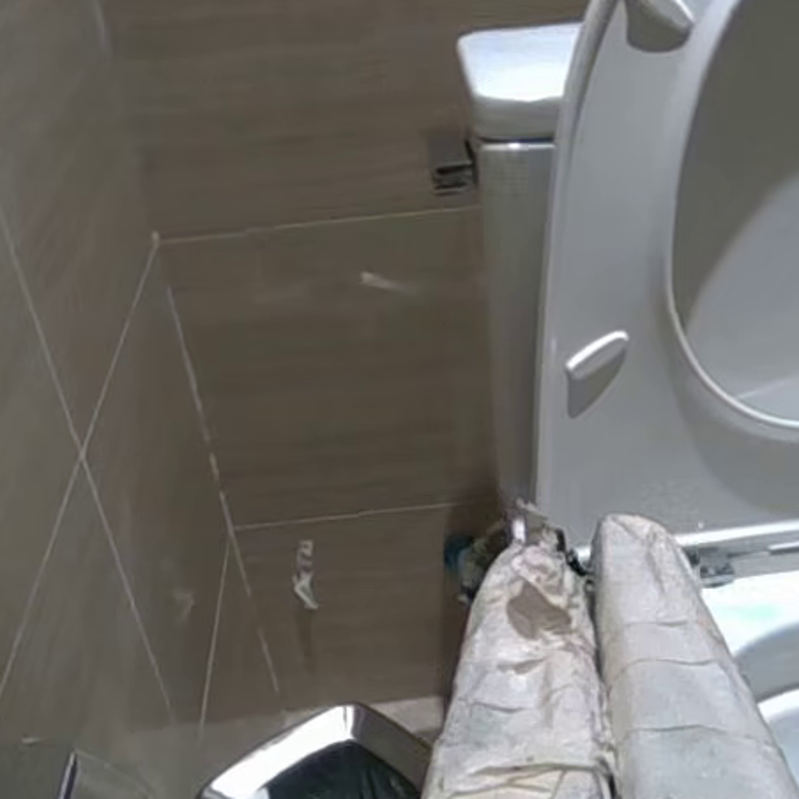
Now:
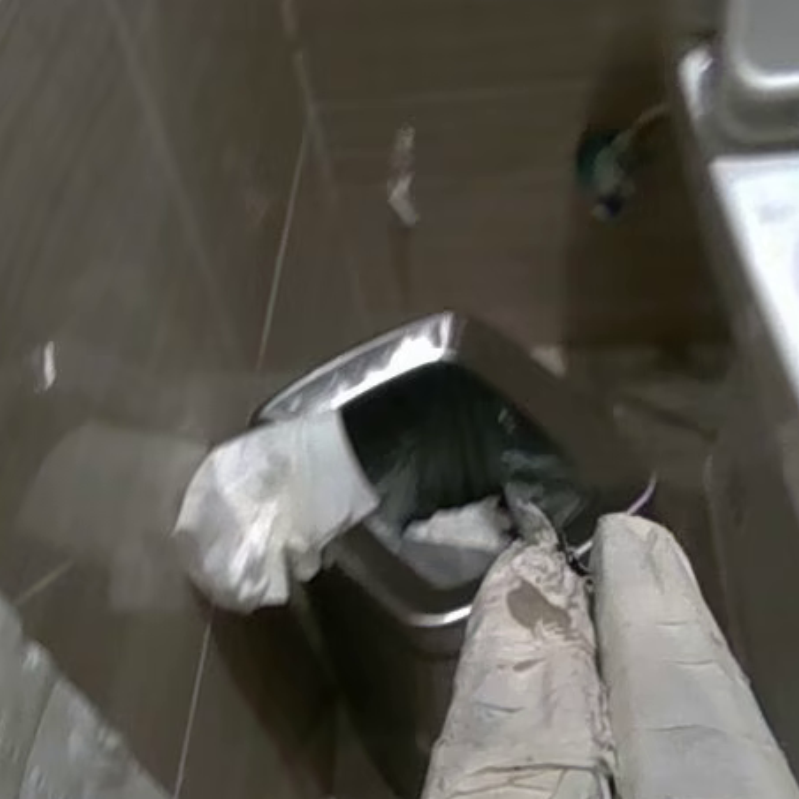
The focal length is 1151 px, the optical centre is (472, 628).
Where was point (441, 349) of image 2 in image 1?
[344, 733]
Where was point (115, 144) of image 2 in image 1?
[107, 617]
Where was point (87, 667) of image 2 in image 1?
out of view
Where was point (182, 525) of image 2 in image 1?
out of view
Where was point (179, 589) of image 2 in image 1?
out of view
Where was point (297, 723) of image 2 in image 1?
out of view
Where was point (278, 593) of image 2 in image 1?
out of view
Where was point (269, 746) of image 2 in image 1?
out of view
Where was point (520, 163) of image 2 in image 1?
[399, 559]
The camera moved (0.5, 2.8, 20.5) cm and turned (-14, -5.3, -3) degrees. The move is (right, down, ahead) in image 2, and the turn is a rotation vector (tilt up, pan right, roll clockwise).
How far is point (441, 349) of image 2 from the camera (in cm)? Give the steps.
Same point in image 1: (344, 733)
Lens distortion: small
With the camera's turn undone = (344, 733) rotated by (14, 5.3, 3) degrees = (453, 446)
Disparity in y = 446 - 349 = 97 px
Pixels from centre = 446 - 628 = -182 px
Depth = (focal length · move down - pixels from centre · move ahead) / disparity = (1151 · 2.8 - (-182) · 20.5) / 97 = (3222.8 - (-3731)) / 97 = 6953.8 / 97 = 71.7 cm
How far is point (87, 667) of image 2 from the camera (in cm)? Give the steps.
Same point in image 1: out of view, so can't triangulate
Estimated depth ≈ 48.6 cm
